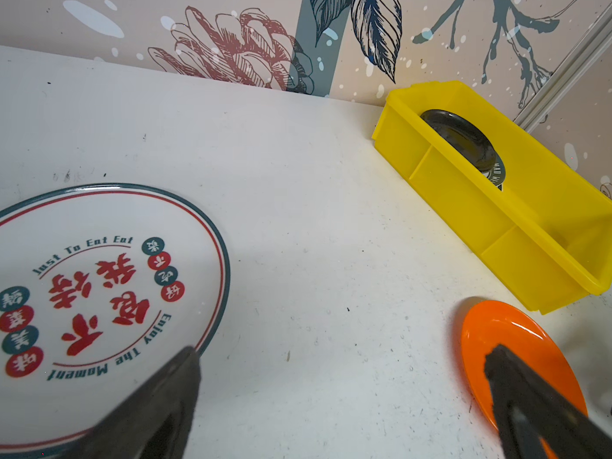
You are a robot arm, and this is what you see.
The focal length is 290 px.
To get to the lettered plate at (82,284), which way along the depth axis does the orange plate at (495,324) move, closer to the camera or farther from it?
Answer:
Closer
Which horizontal direction does the orange plate at (495,324) take toward the lettered plate at (82,284) in this image, right or left?
Answer:
Left
Consider the lettered plate at (82,284). Is the yellow plastic bin at (536,251) to its right or its left in the image?
Answer:
Right
